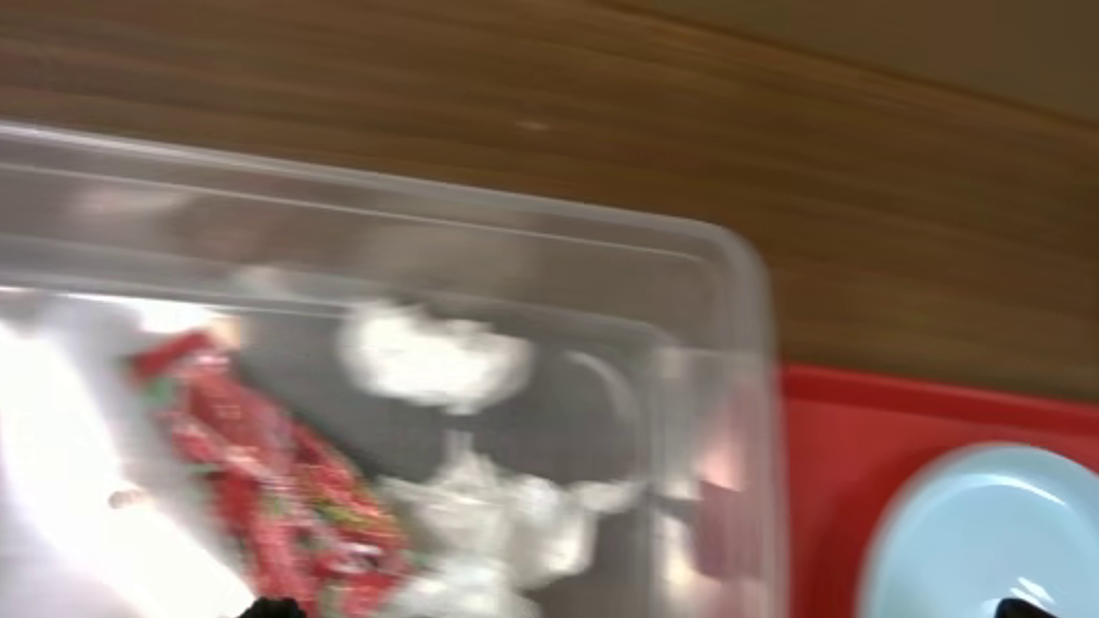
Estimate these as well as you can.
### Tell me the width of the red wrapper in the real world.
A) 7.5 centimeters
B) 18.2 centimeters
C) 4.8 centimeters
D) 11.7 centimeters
C)

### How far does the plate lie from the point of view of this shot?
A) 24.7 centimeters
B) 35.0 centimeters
B)

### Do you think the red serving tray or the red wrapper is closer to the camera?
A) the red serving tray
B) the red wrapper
B)

